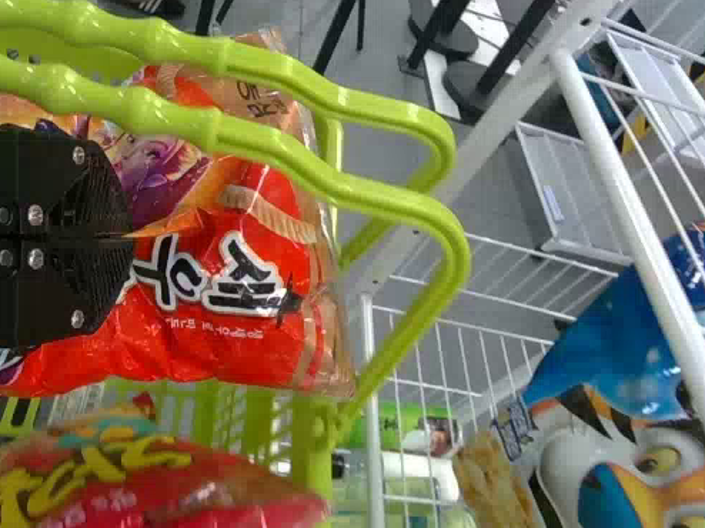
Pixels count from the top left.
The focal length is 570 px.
I'd like the distance from the camera to point x=564, y=401. (in millimeters) Roughly is fine. Answer in a sentence.
Answer:
I'd estimate 396 mm.
Depth estimate for point x=563, y=193, please. (in millimeters) Roughly is fine. Tell me briefly.
Answer:
Around 1827 mm.
Please report the distance between the lens and point x=453, y=190. (in millimeters) Roughly is fine. Answer in a sentence.
Answer:
The depth is 412 mm.
